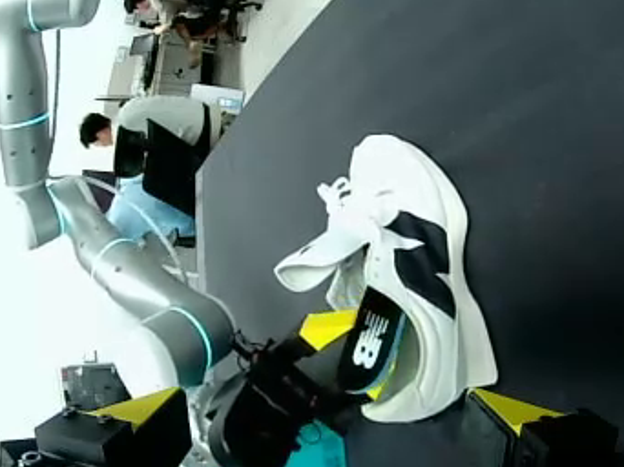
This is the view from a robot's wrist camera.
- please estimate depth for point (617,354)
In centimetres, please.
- 21cm from the camera.
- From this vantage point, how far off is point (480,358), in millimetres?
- Depth: 310mm.
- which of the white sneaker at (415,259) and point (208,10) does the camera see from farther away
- Point (208,10), by depth.
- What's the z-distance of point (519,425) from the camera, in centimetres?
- That's 7cm.
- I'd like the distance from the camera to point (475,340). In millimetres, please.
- Approximately 316mm.
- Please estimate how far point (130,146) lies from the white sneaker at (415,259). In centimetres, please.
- I'd say 168cm.
